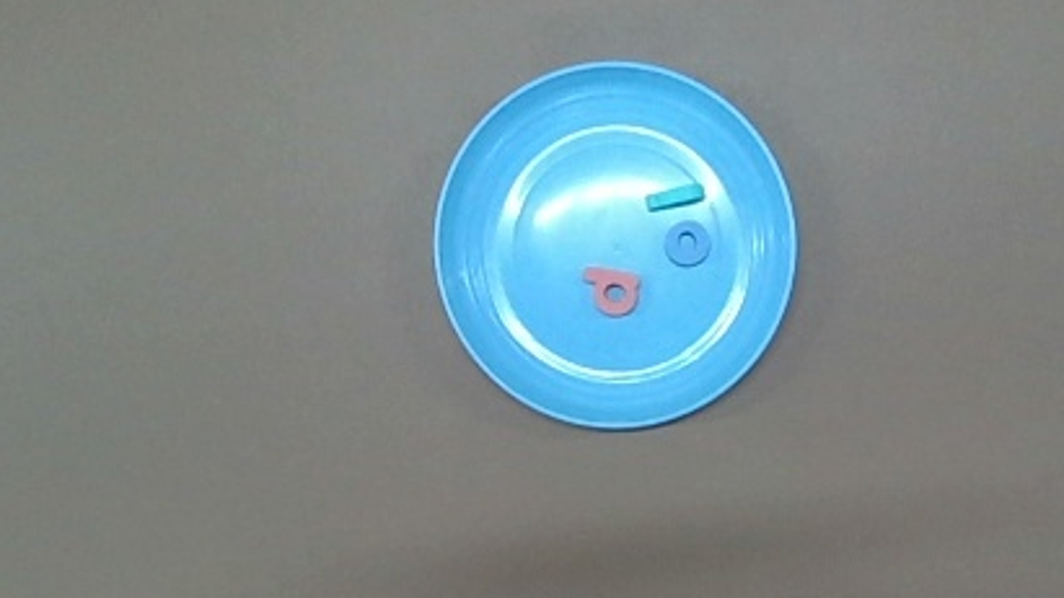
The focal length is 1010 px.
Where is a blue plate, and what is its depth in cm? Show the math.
Location: (617, 244)
Edges: (616, 63), (616, 428)
Span in the image = 428 - 63 = 365 px
Real span ≈ 19.8 cm
Depth = focal length * real span / span in the image = 1010 * 19.8 / 365 = 54.8 cm
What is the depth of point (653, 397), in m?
0.569
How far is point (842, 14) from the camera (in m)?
0.555
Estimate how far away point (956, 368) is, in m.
0.581
